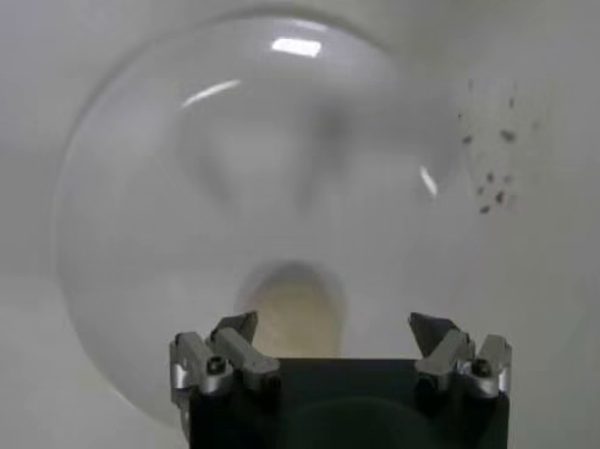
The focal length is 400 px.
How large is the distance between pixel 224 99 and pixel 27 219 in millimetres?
165

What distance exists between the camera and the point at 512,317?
1.192ft

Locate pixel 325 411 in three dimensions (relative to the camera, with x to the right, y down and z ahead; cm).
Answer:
(0.9, 6.2, 13.2)

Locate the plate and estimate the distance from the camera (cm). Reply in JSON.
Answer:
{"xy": [154, 208], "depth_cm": 30.2}

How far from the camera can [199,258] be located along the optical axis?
0.311 metres

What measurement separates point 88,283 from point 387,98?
27.0 centimetres

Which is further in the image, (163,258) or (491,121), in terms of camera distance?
(491,121)

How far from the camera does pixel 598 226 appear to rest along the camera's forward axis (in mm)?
373

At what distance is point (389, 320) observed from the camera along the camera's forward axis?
341mm

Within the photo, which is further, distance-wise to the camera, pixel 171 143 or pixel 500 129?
pixel 500 129

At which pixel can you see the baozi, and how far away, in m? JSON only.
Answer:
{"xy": [290, 308], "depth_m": 0.323}

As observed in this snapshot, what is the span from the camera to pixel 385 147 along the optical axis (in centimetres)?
32.8

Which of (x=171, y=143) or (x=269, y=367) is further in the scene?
(x=171, y=143)

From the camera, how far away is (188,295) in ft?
1.023

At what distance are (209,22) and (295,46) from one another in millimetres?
68

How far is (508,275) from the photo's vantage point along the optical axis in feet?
1.181

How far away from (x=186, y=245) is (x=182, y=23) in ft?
0.549

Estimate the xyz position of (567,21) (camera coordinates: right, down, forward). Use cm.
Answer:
(24.7, -18.8, 35.7)

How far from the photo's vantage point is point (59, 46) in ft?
0.952
